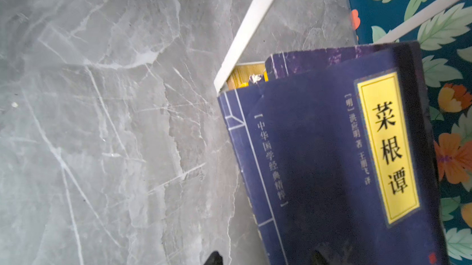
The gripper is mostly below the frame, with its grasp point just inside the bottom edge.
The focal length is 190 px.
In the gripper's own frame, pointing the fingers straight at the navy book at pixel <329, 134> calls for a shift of 4.1 cm right and 4.5 cm up.
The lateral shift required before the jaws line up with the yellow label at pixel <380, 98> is 7.8 cm right.
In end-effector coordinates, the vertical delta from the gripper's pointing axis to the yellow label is 6.0 cm up.
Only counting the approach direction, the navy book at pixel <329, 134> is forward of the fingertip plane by 4.4 cm.
